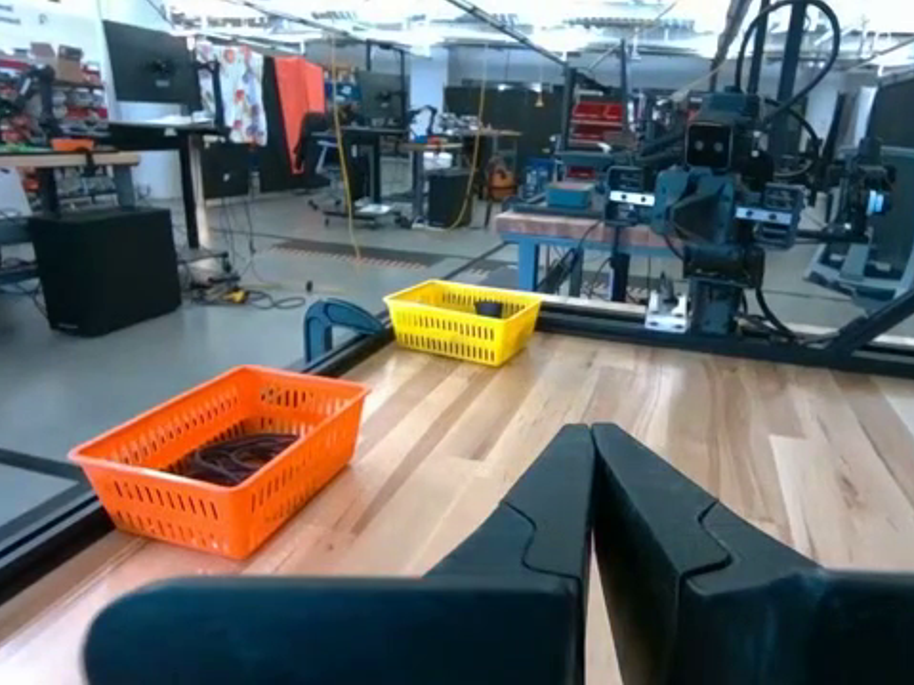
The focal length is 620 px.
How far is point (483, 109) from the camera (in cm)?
513.7
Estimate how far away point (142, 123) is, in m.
3.789
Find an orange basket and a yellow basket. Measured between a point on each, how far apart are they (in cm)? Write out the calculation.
Orange basket: at (218, 519), depth ≈ 33.1 cm
Yellow basket: at (439, 325), depth ≈ 66.3 cm
Gap in the image plane ≈ 13.4 cm
Depth gap = 66.3 - 33.1 = 33.2 cm
Straight-line distance = √(gap in the image plane² + depth gap²) = √(13.4² + 33.2²) = 35.8 cm
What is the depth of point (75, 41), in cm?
367.4
